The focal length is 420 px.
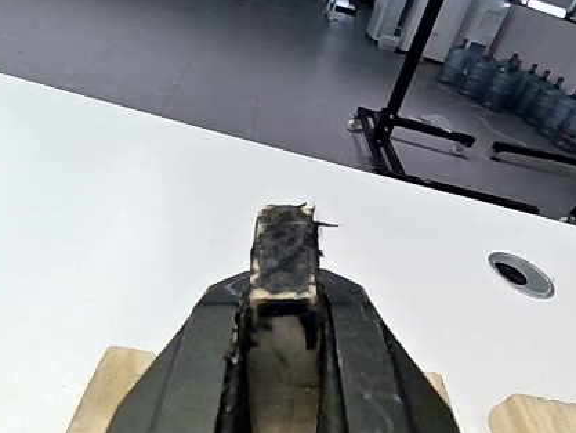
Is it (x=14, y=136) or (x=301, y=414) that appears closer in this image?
(x=301, y=414)

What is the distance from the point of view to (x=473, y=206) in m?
0.461

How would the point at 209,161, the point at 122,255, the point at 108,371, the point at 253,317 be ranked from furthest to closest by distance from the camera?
1. the point at 209,161
2. the point at 122,255
3. the point at 108,371
4. the point at 253,317

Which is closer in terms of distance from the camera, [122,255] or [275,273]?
[275,273]

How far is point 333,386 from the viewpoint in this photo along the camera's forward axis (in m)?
0.062

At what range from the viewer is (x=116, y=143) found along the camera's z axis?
0.382 m

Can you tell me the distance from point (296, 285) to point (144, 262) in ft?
0.729

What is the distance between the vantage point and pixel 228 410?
5.9cm

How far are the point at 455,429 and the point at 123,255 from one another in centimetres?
25.2

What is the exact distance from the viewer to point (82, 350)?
0.212 metres

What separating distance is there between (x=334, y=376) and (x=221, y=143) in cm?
38.9

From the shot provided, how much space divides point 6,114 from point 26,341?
0.251 m

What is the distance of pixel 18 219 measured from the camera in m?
0.277

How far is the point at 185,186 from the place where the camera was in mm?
355

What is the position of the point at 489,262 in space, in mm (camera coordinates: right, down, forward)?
(184, 42, 376)

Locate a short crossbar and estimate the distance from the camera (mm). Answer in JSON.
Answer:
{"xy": [285, 258], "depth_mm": 79}

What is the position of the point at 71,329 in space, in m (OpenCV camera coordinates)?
(-0.115, 0.060, 0.221)

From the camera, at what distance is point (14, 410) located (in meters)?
0.182
